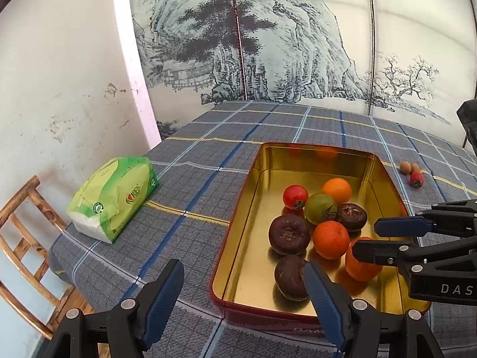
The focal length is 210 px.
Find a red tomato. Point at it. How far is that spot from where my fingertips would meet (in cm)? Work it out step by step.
Where the fingertips would meet: pixel (242, 261), depth ≈ 13.1 cm
Red tomato: pixel (295, 196), depth ≈ 23.5 cm
Forward = object depth - fingertip depth = 23.5 - 13.1 = 10.4 cm
Right of the fingertips ≈ 6.1 cm
Down from the fingertips ≈ -4.7 cm
Total distance = sqrt(forward^2 + right^2 + down^2) = sqrt(10.4^2 + 6.1^2 + (-4.7)^2) = 12.9 cm
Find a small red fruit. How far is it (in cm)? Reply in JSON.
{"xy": [416, 179], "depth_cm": 25.2}
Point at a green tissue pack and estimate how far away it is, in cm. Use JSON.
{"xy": [114, 198], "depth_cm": 23.6}
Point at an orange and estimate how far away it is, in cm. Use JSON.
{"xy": [359, 266], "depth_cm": 15.5}
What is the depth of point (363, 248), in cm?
14.1
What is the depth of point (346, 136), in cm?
41.5
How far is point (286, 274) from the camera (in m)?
0.16
